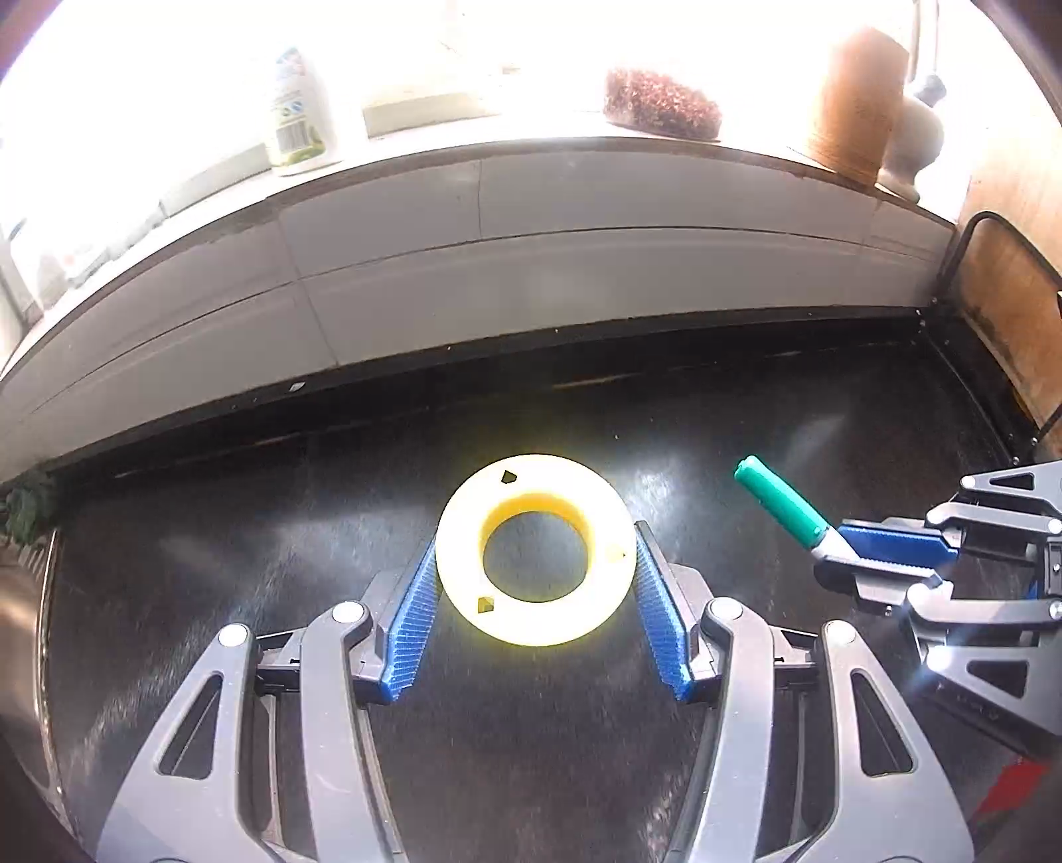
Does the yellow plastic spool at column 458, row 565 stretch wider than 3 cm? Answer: Yes.
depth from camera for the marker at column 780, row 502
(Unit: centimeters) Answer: Approximately 13.8 cm.
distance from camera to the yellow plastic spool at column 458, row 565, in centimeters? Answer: About 10.6 cm.
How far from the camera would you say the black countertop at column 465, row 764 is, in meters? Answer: The black countertop at column 465, row 764 sits about 0.152 m away.
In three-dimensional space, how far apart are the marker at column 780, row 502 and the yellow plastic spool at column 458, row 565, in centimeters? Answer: It's about 12.2 cm.
